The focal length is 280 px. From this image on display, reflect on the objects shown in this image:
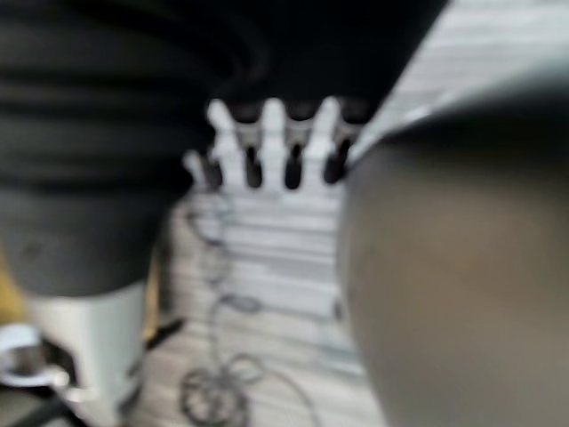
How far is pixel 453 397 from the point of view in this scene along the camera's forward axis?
152 millimetres

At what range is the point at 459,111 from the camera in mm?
161

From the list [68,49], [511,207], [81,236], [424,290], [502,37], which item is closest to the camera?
[68,49]

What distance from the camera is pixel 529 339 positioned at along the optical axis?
0.121 meters

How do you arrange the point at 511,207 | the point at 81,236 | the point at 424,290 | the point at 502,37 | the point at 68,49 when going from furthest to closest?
the point at 502,37 > the point at 424,290 > the point at 511,207 > the point at 81,236 > the point at 68,49

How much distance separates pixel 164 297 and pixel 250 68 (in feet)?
2.691

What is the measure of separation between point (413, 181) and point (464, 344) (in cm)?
9.0

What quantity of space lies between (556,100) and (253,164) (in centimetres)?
15.0

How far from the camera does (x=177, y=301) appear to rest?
780 mm

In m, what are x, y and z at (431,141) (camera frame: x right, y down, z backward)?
(0.092, -0.049, -0.163)

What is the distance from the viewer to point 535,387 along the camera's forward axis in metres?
0.120

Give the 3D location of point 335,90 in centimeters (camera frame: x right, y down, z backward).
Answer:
(1.9, -4.0, -8.2)

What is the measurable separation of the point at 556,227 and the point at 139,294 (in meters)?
0.164

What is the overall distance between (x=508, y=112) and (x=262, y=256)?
22.73 inches

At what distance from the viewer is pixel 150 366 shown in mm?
834

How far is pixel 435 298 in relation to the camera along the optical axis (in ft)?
0.499

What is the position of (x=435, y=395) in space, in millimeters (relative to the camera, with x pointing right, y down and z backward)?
(92, 95, -159)

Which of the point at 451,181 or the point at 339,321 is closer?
the point at 451,181

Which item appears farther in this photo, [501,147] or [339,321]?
[339,321]

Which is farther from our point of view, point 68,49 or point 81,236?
point 81,236

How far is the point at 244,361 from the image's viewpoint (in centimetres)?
72.7

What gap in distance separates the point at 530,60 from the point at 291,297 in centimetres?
63.7

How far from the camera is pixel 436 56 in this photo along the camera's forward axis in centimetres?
52.6
